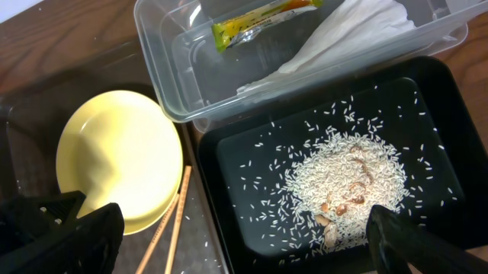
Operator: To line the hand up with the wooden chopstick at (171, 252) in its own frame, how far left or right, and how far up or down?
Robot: The gripper should go 0.091m left and 0.198m down.
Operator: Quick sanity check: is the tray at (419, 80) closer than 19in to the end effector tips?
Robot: Yes
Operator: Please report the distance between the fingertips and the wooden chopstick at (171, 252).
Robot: 0.267m away.
